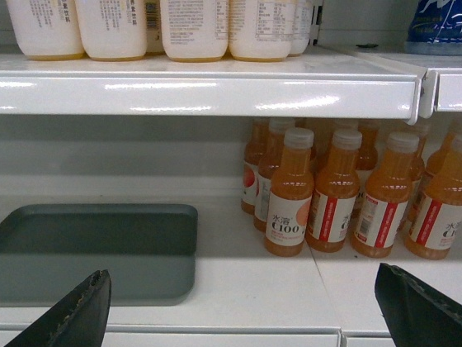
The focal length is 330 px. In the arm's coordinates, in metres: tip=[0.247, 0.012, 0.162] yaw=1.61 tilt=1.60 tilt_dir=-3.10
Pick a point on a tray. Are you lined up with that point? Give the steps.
Tray: pixel (155, 249)
Spot straight below the gripper: below the picture
Offset right in the picture ≈ -0.101 m
Offset up in the picture ≈ 0.352 m
Picture right, in the arm's axes = (cos(yaw), sin(yaw)) = (cos(1.61), sin(1.61)) = (-0.039, 0.999)
Picture up, in the arm's axes = (-sin(yaw), cos(yaw)) = (-0.999, -0.039)
Move = offset right * picture right + offset up * picture up = -0.101 * (-0.039, 0.999) + 0.352 * (-0.999, -0.039) = (-0.348, -0.115) m
Target = tip + move = (0.247, 0.012) + (-0.348, -0.115) = (-0.101, -0.103) m
Distance to move = sqrt((-0.348)^2 + (-0.115)^2) = 0.367 m
Lined up (within 0.02 m)? 0.367 >= 0.02, so no
